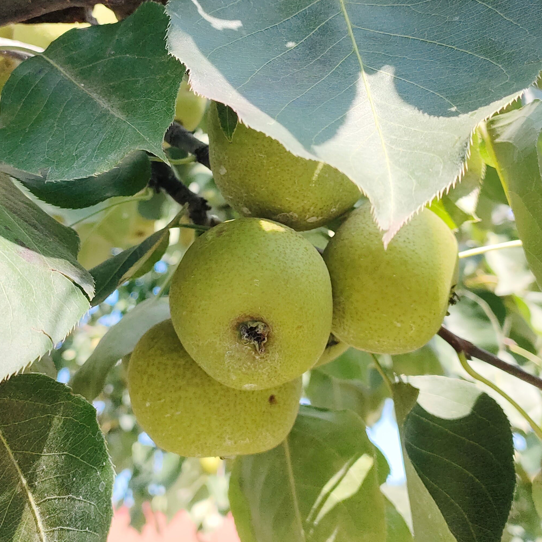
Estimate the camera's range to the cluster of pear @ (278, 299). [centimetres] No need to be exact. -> Roughly 38 centimetres.
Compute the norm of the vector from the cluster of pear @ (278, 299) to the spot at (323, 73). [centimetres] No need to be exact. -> Roughly 10 centimetres.
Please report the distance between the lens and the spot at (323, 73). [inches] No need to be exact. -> Roughly 12 inches.
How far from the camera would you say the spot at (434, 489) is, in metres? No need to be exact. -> Roughly 0.46 metres.
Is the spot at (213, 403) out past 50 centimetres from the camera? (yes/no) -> No.
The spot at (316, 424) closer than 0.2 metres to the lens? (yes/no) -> No.
